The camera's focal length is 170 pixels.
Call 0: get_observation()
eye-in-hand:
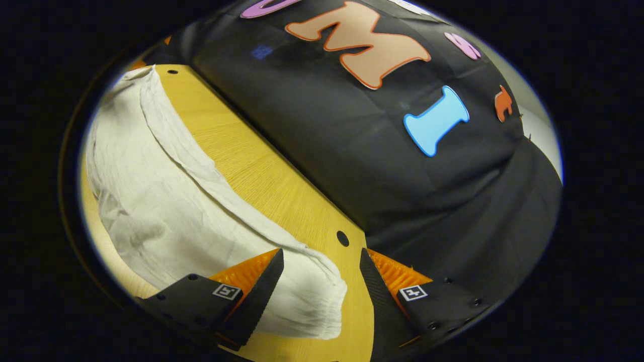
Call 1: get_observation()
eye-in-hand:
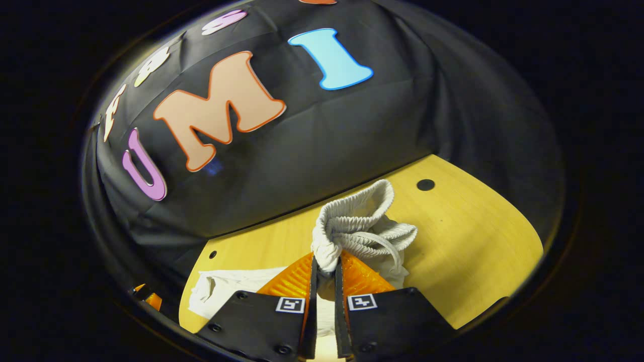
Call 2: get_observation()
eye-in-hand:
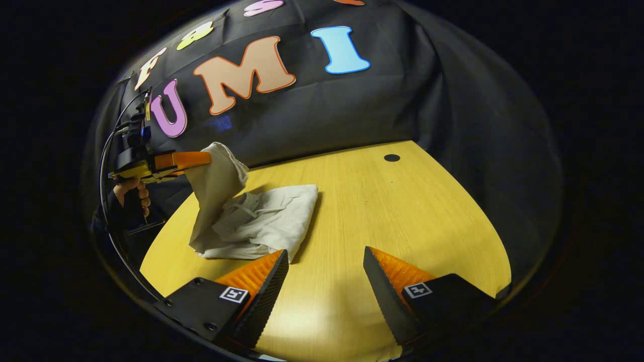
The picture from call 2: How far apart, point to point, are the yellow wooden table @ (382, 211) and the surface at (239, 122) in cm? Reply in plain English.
It comes to 64.6 cm.
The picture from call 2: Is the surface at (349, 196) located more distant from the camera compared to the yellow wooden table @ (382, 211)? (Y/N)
Y
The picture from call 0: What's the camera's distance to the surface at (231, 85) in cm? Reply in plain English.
It's roughly 33.4 cm from the lens.
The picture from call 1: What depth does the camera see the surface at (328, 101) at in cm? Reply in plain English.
The surface at (328, 101) sits about 32.2 cm away.
